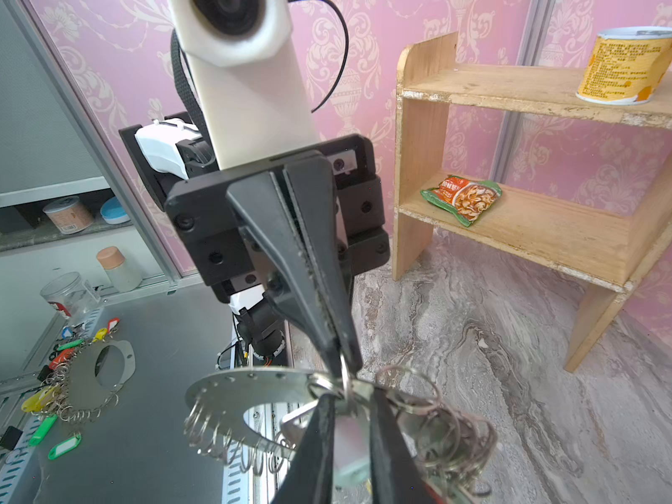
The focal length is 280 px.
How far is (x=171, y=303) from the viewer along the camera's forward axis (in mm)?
766

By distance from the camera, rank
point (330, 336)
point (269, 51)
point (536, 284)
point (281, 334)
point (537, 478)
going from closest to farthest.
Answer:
point (330, 336) < point (269, 51) < point (537, 478) < point (281, 334) < point (536, 284)

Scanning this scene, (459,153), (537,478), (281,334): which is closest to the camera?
(537,478)

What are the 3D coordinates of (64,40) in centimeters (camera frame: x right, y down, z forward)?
(-48.3, -35.4, 52.2)

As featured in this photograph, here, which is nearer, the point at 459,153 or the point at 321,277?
the point at 321,277

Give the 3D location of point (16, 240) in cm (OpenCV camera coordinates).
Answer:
(-82.5, -3.0, 77.7)

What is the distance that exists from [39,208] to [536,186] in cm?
135.8

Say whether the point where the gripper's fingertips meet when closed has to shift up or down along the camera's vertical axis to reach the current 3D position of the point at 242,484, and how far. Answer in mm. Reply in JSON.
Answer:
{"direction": "down", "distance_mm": 294}

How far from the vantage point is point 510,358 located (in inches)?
21.68

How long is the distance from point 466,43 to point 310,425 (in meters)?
0.84

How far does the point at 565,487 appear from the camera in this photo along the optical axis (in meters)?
0.40

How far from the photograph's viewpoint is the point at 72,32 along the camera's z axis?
20.41 inches

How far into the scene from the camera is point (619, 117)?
0.30 m

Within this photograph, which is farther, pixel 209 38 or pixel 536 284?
pixel 536 284

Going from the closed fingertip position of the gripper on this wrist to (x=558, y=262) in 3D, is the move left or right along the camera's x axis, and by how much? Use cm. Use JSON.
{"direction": "right", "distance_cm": 34.9}

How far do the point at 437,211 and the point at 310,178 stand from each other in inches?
19.65

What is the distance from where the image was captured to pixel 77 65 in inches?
21.44

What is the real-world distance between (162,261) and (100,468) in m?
0.43

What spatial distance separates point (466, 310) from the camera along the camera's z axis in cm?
64.3

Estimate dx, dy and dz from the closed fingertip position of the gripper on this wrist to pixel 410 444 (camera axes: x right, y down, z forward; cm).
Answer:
(2.2, 1.3, 0.2)

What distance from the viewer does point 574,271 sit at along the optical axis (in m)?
0.42

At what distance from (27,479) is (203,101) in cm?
72.8

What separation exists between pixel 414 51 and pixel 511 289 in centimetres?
54.3

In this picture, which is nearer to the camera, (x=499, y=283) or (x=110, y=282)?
(x=499, y=283)

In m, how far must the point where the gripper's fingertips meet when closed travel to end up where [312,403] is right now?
0.02

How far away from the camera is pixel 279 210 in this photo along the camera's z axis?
109mm

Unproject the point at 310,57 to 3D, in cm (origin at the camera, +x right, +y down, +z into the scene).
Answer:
(-5.4, -39.8, 61.0)
